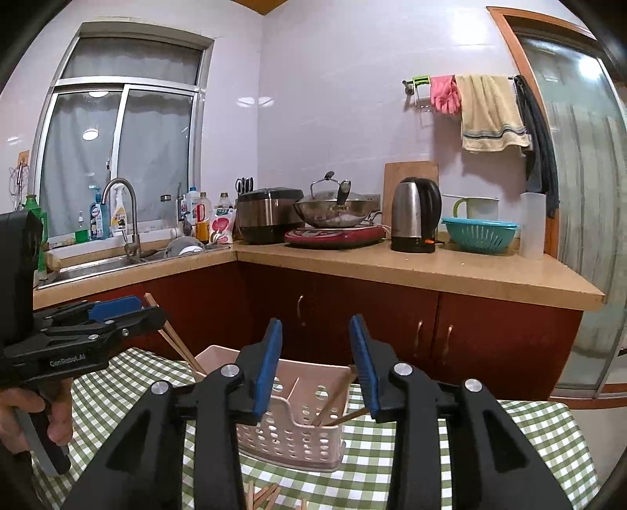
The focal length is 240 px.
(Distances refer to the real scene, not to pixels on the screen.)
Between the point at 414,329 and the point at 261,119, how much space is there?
1.671m

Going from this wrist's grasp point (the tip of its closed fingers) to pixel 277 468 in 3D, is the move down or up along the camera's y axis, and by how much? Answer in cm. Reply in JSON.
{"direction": "down", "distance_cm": 23.2}

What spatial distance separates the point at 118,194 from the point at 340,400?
4.497 ft

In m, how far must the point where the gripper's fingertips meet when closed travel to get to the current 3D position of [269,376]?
0.049

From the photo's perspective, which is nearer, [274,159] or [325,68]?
[325,68]

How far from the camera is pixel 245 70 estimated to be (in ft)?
4.353

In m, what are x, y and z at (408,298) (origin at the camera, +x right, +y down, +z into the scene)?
(0.211, 0.077, 0.514)

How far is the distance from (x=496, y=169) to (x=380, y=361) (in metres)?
1.048

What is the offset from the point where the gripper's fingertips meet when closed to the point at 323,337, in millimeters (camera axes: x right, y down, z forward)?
(23, 180, 566)

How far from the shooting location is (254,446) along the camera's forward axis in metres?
0.240

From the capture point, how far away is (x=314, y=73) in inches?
45.04

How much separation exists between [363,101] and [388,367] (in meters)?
1.302

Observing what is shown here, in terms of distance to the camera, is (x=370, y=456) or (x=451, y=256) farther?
(x=451, y=256)

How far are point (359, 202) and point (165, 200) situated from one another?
1079mm

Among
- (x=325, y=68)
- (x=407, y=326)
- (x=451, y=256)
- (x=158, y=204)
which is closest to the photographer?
(x=407, y=326)

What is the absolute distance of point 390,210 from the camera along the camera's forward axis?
40.19 inches

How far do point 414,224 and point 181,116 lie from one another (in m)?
1.633

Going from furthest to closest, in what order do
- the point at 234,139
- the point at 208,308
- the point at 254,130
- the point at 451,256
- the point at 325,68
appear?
the point at 254,130 → the point at 234,139 → the point at 325,68 → the point at 208,308 → the point at 451,256

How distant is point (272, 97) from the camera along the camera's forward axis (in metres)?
1.391

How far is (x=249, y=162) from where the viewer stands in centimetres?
152.9

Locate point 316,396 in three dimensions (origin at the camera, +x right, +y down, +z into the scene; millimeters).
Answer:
(1, 158, 259)

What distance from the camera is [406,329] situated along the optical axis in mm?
530

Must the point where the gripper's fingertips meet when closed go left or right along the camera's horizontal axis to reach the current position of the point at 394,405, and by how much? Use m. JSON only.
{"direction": "right", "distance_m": 0.024}

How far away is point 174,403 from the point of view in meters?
0.062

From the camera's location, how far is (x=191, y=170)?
1318 millimetres

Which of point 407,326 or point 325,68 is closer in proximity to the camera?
point 407,326

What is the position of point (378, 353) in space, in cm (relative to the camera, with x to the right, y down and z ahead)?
(2.5, 3.6, 9.0)
